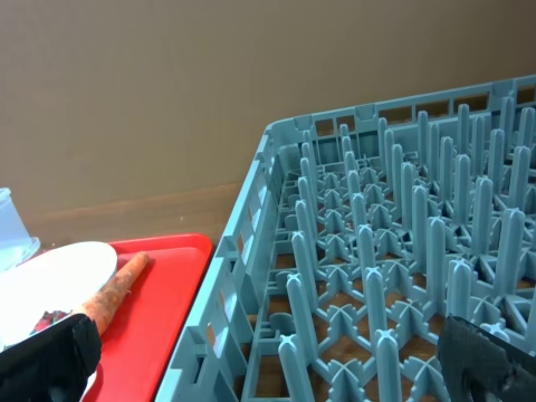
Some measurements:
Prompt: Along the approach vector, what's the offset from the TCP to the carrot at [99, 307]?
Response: 214 millimetres

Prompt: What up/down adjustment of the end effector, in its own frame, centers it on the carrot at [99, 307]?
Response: down: 180 millimetres

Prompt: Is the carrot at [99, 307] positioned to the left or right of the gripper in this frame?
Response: left

